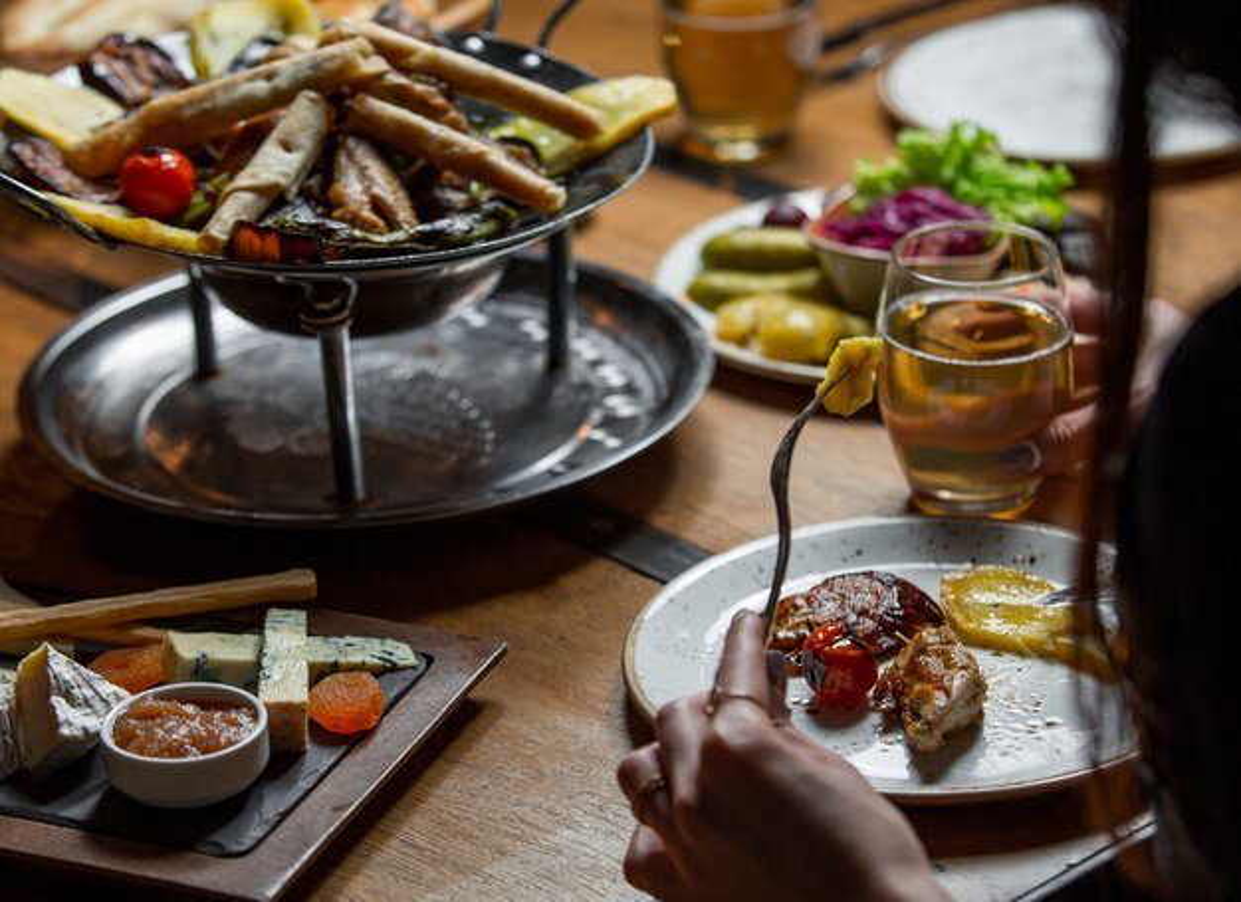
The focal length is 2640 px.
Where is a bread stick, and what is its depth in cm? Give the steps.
Position in the image: (225, 104)
Opposite edges: (66, 155), (371, 52)
Apparent size = √((371 − 66)² + (155 − 52)²) = 322 px
True size ≈ 15.2 cm
Distance from the camera = focal length × true size ÷ apparent size = 2640 × 15.2 ÷ 322 = 124.6 cm
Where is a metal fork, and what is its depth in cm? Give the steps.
Position in the image: (784, 492)
Opposite edges: (768, 637), (825, 379)
Apparent size = √((825 − 768)² + (637 − 379)²) = 264 px
True size ≈ 10.1 cm
Distance from the camera = focal length × true size ÷ apparent size = 2640 × 10.1 ÷ 264 = 101.0 cm
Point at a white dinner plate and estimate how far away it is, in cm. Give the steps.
Position in the image: (918, 554)
Opposite edges: (657, 597), (1128, 732)
Apparent size = √((1128 − 657)² + (732 − 597)²) = 490 px
True size ≈ 20.2 cm
Distance from the camera = focal length × true size ÷ apparent size = 2640 × 20.2 ÷ 490 = 108.8 cm
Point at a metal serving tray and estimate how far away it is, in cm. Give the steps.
Position in the image: (405, 385)
Opposite edges: (24, 427), (708, 379)
Apparent size = √((708 − 24)² + (427 − 379)²) = 686 px
True size ≈ 34.6 cm
Distance from the camera = focal length × true size ÷ apparent size = 2640 × 34.6 ÷ 686 = 133.2 cm
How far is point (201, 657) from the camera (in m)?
1.061
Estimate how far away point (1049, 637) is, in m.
1.094
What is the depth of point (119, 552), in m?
1.215
